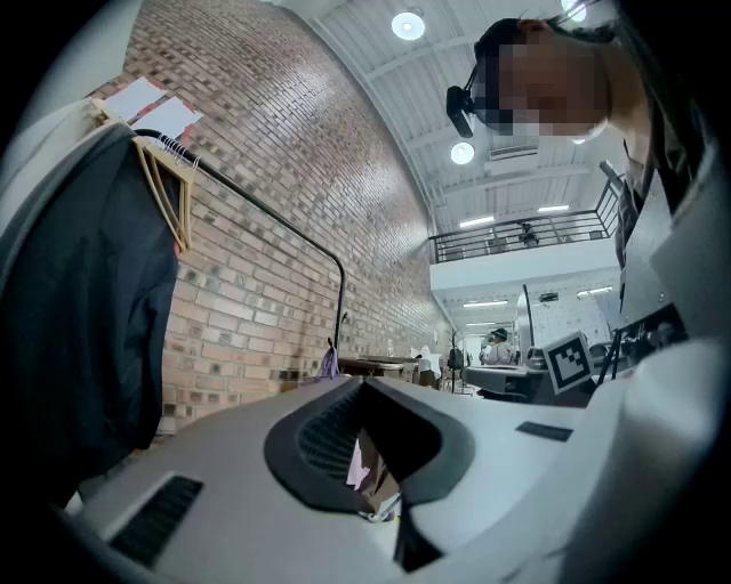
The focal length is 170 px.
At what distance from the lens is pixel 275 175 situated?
78.5cm

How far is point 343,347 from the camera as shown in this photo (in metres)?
1.147

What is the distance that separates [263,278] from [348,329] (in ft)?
2.262

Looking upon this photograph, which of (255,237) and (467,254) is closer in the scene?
(255,237)

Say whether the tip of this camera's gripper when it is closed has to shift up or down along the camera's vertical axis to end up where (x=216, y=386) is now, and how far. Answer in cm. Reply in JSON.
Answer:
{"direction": "down", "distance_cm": 30.8}

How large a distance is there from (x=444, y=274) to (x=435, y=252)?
2.256ft

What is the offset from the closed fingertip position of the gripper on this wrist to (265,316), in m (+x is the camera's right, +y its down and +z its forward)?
(-0.466, 0.060, 0.605)

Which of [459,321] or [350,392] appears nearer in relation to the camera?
[350,392]

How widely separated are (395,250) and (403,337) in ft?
3.683

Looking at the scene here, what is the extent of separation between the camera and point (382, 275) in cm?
176.4

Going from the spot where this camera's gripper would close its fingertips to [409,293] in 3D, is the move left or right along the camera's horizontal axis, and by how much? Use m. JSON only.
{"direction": "right", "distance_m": 0.619}

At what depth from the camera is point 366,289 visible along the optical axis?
57.95 inches

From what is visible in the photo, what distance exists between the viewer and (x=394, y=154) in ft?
9.399

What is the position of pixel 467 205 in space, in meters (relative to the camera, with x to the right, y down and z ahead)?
(3.419, -2.913, 4.996)

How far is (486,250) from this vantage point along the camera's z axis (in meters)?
3.738

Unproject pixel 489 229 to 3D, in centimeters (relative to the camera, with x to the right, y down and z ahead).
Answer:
(314.4, -159.0, 373.6)

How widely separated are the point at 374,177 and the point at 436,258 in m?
2.889

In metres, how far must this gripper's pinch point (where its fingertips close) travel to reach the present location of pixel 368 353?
1.377

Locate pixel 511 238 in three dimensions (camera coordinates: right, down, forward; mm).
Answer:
(3506, -1285, 3372)

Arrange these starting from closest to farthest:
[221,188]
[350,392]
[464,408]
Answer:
[464,408] < [350,392] < [221,188]

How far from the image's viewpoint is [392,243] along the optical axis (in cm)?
210.6

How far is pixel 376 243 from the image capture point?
172.1 cm

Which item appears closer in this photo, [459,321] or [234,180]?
[234,180]

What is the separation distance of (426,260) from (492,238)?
1799mm

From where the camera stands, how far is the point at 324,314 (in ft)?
3.404

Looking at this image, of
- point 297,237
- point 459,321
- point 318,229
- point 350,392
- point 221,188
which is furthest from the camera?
point 459,321

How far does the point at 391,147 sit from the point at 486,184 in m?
3.474
